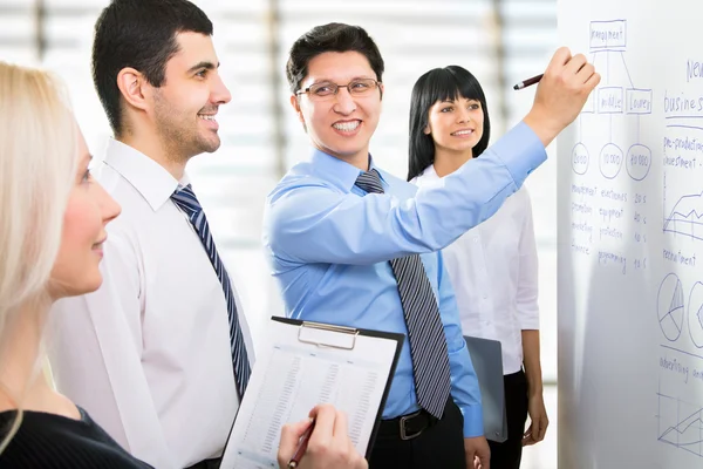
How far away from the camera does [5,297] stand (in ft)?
3.10

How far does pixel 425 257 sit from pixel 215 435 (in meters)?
0.78

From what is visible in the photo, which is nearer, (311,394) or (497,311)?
(311,394)

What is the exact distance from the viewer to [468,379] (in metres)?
2.11

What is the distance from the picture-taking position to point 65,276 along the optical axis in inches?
39.8

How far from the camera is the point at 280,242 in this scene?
6.07ft

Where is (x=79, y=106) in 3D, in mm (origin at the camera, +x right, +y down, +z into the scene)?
(-1429, -673, 4176)

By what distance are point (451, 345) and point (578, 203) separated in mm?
512

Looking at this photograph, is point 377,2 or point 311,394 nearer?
point 311,394

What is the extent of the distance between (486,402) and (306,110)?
1.01 metres

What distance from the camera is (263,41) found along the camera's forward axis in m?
4.36

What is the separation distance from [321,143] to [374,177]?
0.16 metres

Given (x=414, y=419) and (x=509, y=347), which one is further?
(x=509, y=347)

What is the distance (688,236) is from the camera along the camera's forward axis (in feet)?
5.18

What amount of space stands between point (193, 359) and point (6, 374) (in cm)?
55

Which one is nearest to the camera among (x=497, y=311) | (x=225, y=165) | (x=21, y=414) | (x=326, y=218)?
(x=21, y=414)

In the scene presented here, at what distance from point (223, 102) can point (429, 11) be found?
2.95 metres

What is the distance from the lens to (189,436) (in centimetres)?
150

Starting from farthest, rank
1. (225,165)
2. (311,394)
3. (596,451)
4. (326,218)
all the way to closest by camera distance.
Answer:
1. (225,165)
2. (596,451)
3. (326,218)
4. (311,394)

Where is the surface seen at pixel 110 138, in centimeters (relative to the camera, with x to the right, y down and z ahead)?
(-49, -19, 162)

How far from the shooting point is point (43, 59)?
4262mm

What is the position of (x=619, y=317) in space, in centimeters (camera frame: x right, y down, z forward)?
(64, 20, 192)

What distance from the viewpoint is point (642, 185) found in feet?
5.76
